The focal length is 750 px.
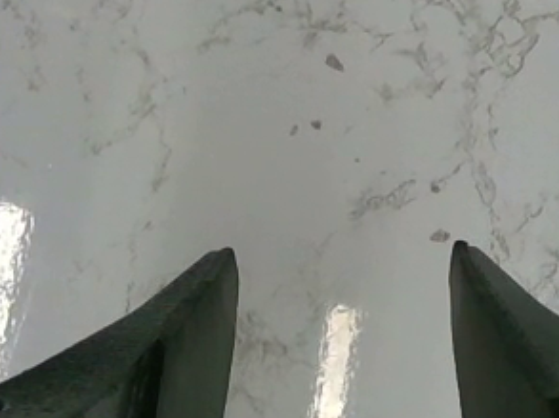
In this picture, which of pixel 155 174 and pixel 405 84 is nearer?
pixel 155 174

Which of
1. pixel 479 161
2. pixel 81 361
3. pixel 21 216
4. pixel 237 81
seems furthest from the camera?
pixel 479 161

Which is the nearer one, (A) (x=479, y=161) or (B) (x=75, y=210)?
(B) (x=75, y=210)

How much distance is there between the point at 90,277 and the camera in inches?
13.67

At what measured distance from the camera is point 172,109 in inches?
14.12

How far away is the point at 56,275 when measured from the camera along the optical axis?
344mm

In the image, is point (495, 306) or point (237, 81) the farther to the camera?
point (237, 81)

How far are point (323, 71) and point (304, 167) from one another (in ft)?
0.163

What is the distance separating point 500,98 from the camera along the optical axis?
1.300 ft

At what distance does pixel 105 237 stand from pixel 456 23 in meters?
0.212

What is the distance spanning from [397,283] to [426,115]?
0.291 ft

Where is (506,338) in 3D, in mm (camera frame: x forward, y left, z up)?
(96, -30, -17)

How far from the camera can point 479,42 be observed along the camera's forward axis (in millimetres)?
396

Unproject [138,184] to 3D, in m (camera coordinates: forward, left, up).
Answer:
(0.354, 0.065, 0.012)

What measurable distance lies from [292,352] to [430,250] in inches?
3.43

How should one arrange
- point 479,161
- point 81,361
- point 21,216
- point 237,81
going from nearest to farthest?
point 81,361 < point 21,216 < point 237,81 < point 479,161

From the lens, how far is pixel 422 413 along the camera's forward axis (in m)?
0.377

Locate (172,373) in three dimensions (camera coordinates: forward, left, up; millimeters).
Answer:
(98, 13, -21)

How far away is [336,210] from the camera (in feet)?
1.224

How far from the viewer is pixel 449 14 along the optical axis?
15.47 inches

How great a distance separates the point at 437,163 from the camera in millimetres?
386

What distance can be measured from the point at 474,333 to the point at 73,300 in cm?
25.7
